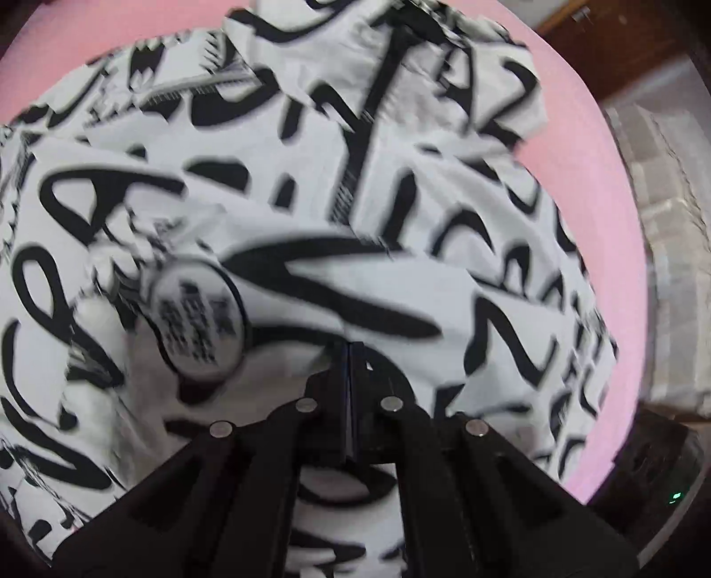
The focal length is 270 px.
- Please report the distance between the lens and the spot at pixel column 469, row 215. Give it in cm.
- About 16.0 cm.
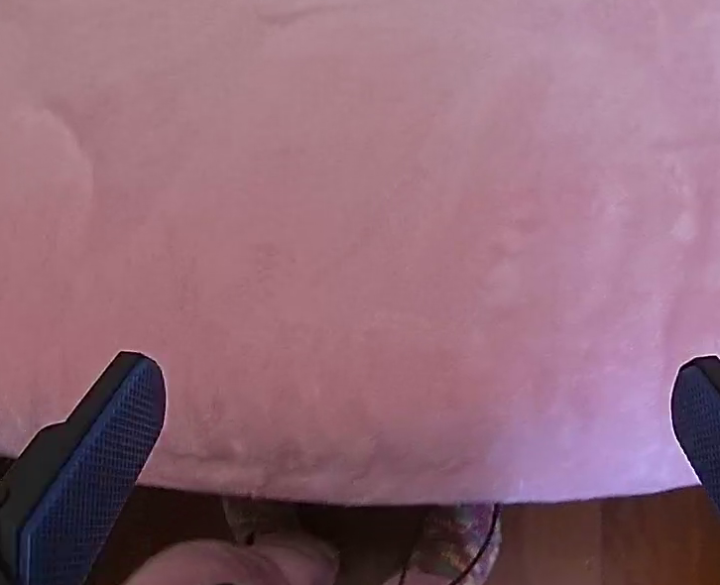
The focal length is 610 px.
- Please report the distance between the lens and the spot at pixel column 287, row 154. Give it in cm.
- About 43.1 cm.
